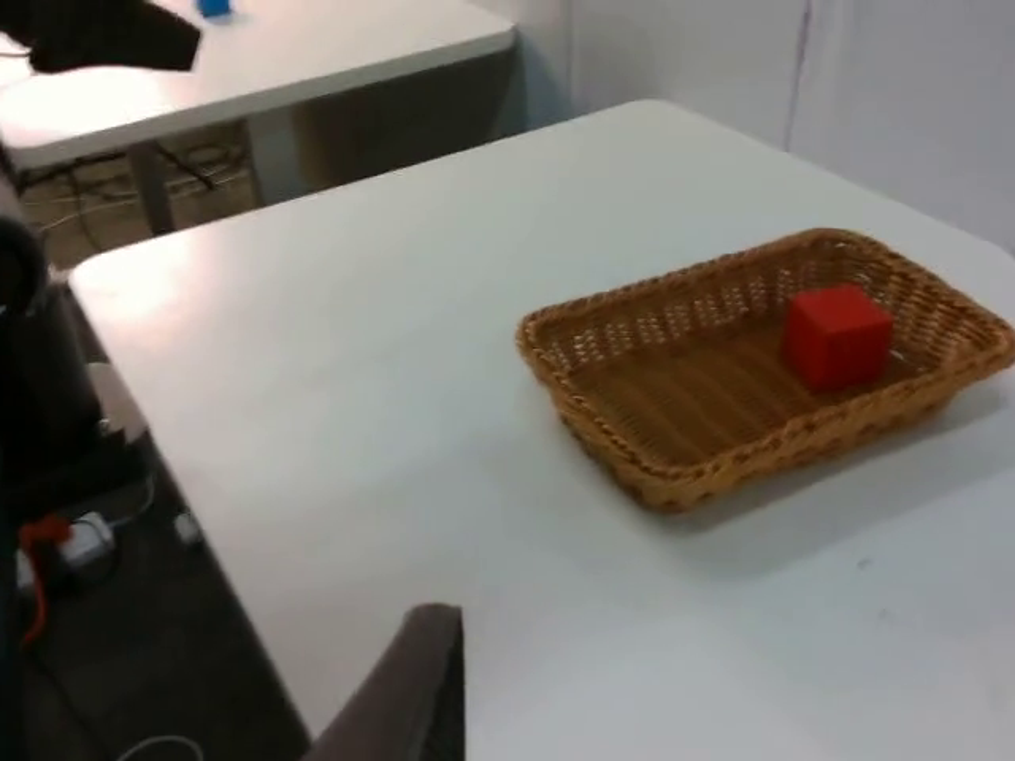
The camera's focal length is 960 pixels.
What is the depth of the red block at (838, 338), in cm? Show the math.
Actual size ≈ 7.1 cm
Edge pixels: (838, 287), (838, 389)
Apparent size = 389 - 287 = 102 px
Depth = focal length · actual size / apparent size = 960 · 7.1 / 102 = 66.8 cm
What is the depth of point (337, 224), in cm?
94.3
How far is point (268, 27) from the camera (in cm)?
144.0
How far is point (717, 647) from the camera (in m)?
0.521
